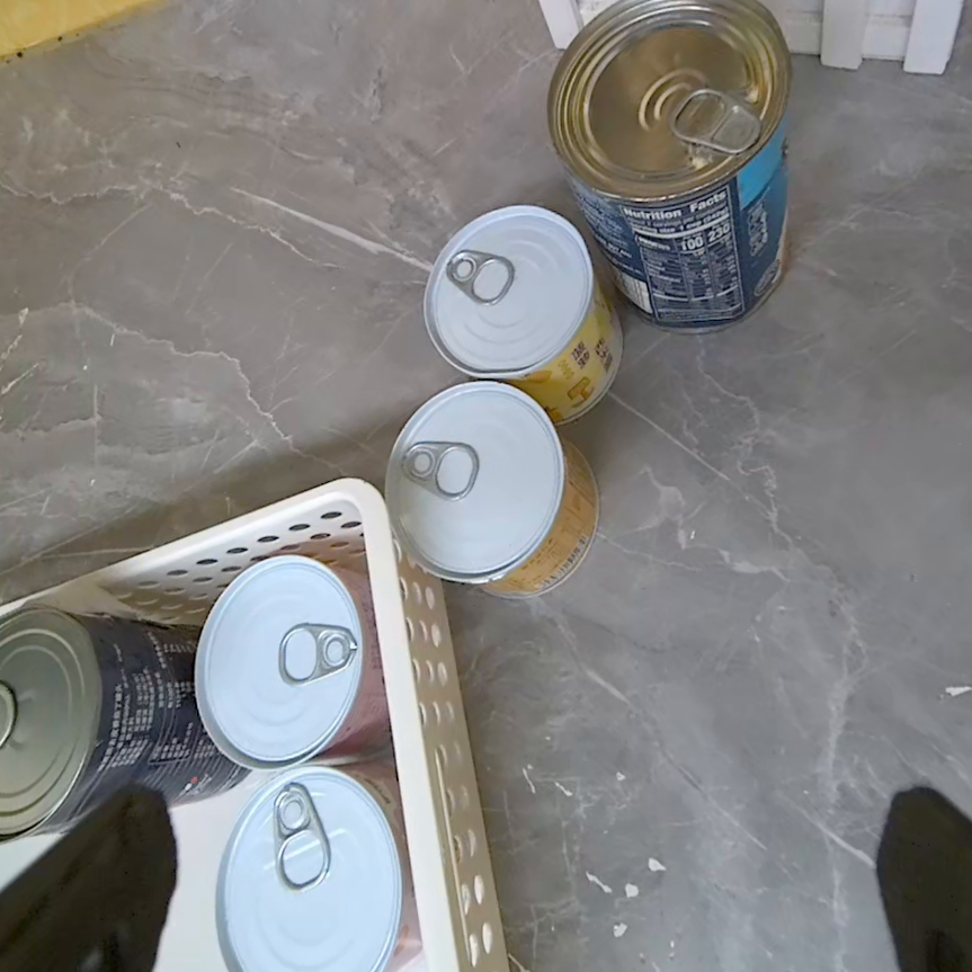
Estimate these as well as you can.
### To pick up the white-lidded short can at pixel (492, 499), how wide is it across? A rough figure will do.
approximately 9 centimeters

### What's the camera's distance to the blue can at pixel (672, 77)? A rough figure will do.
approximately 28 centimeters

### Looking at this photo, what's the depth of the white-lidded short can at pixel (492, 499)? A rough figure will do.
approximately 30 centimeters

